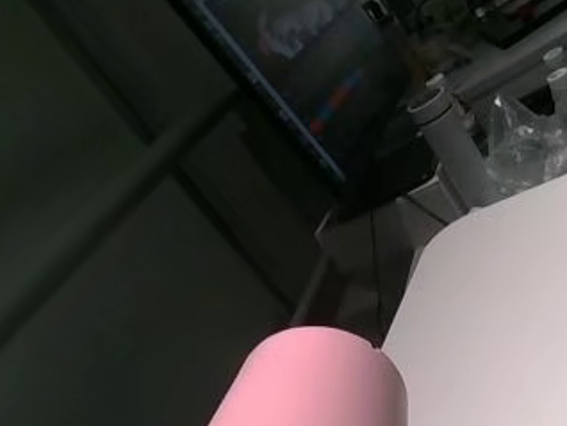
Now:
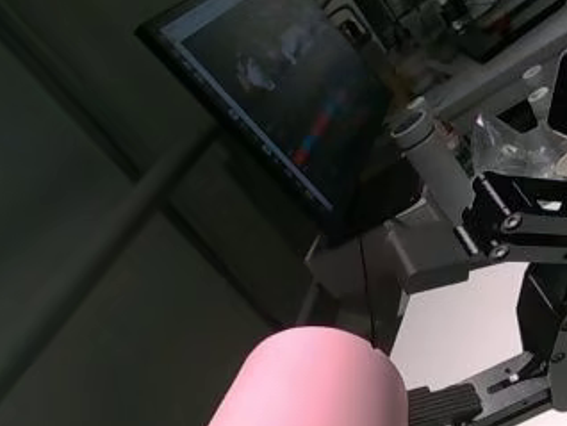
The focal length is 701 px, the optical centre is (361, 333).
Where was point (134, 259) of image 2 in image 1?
[145, 222]
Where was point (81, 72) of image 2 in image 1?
[102, 34]
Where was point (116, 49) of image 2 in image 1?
[139, 14]
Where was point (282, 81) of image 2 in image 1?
[302, 51]
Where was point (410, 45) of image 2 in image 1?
[432, 30]
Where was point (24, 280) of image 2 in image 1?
[35, 234]
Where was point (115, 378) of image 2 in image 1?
[120, 337]
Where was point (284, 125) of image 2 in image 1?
[302, 93]
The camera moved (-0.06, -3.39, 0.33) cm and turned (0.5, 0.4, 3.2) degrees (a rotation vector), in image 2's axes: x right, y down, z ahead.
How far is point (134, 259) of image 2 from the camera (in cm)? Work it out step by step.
Match in image 1: (145, 222)
Lens distortion: small
Without the rotation = (145, 222) rotated by (-0.5, -0.4, -3.2) degrees = (134, 240)
Shift in y = 240 - 259 = -19 px
Pixels from centre = 240 - 333 = -93 px
Depth = (focal length * move down - pixels from centre * move ahead) / shift = (701 * (-3.39) - (-93) * 0.33) / (-19) = (-2376.39 - (-30.69)) / (-19) = -2345.7 / (-19) = 123.5 cm
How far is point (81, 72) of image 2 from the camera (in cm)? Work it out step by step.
Match in image 1: (102, 34)
Lens distortion: small
Without the rotation = (102, 34) rotated by (-0.5, -0.4, -3.2) degrees = (81, 55)
Shift in y = 55 - 72 = -17 px
Pixels from centre = 55 - 333 = -278 px
Depth = (focal length * move down - pixels from centre * move ahead) / shift = (701 * (-3.39) - (-278) * 0.33) / (-17) = (-2376.39 - (-91.74)) / (-17) = -2284.65 / (-17) = 134.4 cm
